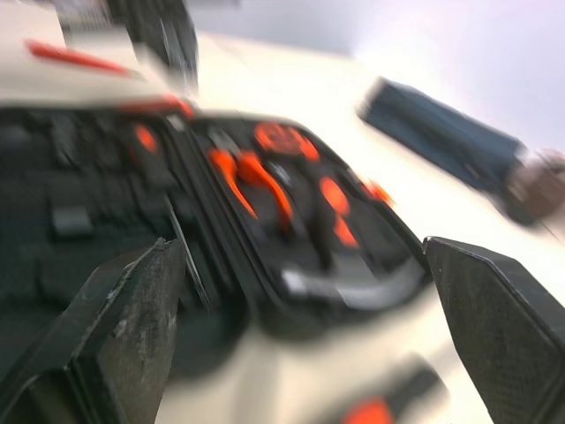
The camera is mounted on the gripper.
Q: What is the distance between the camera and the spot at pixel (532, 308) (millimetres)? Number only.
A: 59
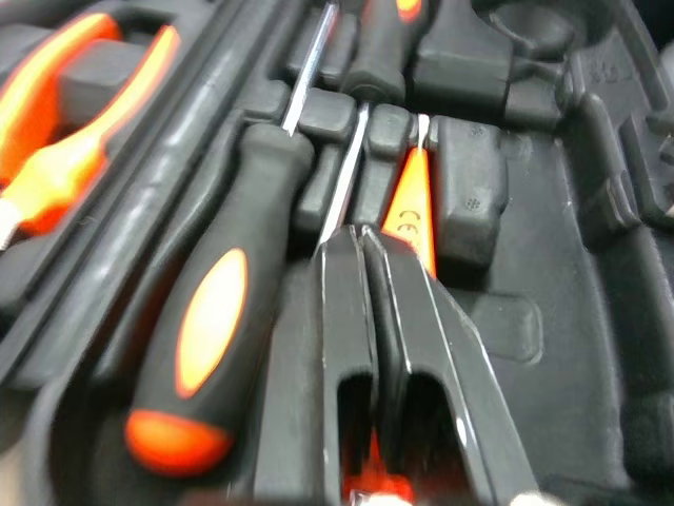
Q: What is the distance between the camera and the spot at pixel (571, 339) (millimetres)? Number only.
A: 108
